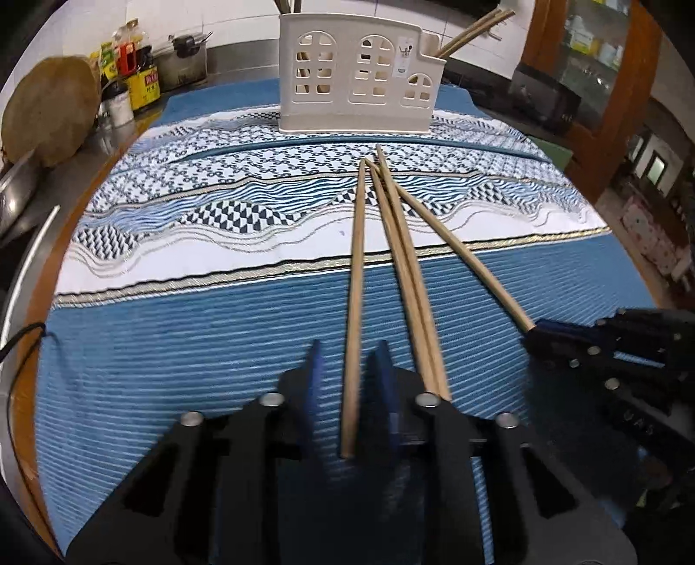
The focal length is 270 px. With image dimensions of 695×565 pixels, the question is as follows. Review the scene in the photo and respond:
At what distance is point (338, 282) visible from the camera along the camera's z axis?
0.156 meters

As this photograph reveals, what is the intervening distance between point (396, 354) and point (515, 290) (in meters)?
0.106

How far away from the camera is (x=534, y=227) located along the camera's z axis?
0.716ft

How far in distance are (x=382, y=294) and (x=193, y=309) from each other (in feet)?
0.363

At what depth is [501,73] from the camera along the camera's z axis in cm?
91.0

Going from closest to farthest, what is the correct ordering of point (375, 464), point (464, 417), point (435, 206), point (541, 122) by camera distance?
point (464, 417) < point (375, 464) < point (435, 206) < point (541, 122)

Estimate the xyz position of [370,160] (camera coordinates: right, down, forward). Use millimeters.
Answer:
(19, -117, 243)

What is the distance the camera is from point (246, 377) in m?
0.117

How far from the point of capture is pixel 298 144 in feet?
0.828

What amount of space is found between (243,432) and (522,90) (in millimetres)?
1319

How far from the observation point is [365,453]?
0.102m

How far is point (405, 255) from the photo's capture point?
17.0 centimetres

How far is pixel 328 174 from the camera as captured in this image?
0.222 metres

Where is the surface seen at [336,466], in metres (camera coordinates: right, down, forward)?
(-0.006, 0.082, 0.097)

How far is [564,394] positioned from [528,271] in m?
0.101

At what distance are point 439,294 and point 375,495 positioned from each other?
0.118m

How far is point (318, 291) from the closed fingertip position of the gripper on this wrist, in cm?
3.9

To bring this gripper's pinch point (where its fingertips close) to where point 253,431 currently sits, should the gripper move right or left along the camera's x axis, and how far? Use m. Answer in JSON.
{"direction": "left", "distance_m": 0.027}

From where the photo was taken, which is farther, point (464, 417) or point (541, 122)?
point (541, 122)

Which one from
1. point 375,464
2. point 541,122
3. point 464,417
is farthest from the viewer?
point 541,122

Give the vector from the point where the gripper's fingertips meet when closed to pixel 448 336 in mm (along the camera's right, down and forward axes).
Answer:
(56, -4, 11)

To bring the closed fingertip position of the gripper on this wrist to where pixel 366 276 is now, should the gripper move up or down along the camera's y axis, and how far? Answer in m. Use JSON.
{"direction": "up", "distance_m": 0.037}

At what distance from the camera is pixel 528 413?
0.376 feet

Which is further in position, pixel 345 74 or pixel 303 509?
pixel 345 74

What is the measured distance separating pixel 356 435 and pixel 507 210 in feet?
0.788

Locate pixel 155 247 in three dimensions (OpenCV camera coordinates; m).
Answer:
(-0.141, -0.024, 0.156)

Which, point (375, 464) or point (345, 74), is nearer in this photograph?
point (375, 464)
